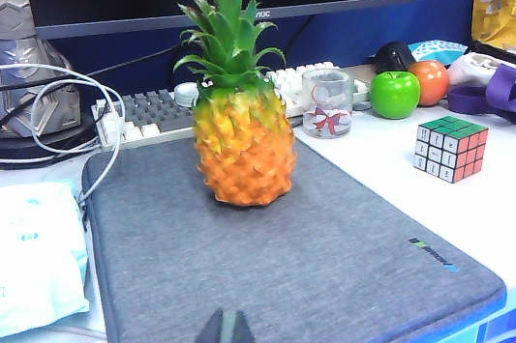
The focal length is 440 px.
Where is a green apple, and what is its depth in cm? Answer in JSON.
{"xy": [395, 89], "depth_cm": 69.4}
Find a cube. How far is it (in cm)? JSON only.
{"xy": [449, 152], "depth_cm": 51.3}
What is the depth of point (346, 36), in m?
0.895
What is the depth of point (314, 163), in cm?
53.4
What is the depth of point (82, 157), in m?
0.622
